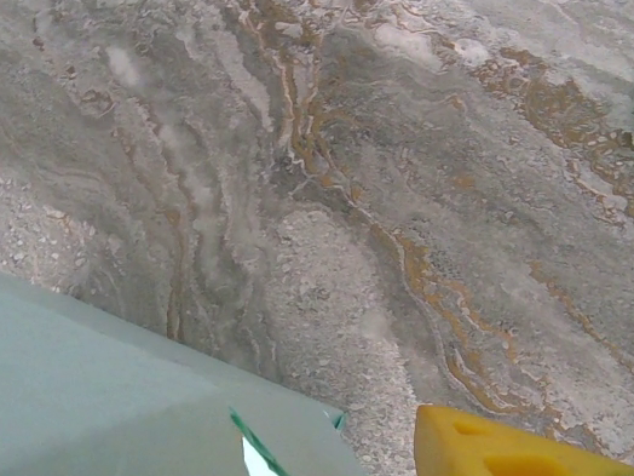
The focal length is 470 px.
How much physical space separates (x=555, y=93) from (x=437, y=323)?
0.12m

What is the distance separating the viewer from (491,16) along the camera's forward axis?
22.6 centimetres

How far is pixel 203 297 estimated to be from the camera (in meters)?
0.22

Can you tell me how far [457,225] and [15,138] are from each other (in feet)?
0.82

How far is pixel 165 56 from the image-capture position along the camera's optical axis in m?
0.26

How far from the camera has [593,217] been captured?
0.19m

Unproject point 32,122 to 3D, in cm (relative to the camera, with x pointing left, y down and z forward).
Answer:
(16.4, -6.6, 27.4)

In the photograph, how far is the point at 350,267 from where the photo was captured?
0.21 metres

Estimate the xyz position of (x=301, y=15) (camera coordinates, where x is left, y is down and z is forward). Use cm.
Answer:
(0.8, -11.7, 25.1)

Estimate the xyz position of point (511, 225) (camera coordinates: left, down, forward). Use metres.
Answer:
(-0.083, -0.005, 0.200)

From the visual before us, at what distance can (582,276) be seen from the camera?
189 mm

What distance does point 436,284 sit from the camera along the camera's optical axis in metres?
0.20

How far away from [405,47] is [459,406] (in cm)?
16.7

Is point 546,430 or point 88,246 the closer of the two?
point 546,430

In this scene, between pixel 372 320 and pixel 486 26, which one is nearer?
pixel 372 320

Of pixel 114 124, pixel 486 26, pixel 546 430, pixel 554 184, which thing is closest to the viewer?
pixel 546 430

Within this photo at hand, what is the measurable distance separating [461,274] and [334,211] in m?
0.06

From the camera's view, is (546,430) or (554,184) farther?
(554,184)

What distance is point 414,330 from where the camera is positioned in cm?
19.9

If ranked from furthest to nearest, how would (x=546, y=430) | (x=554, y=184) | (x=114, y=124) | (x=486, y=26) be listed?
(x=114, y=124)
(x=486, y=26)
(x=554, y=184)
(x=546, y=430)

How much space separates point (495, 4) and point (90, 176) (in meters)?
0.22

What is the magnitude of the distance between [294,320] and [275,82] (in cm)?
12.1

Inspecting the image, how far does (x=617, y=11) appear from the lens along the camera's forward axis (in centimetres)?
21.3
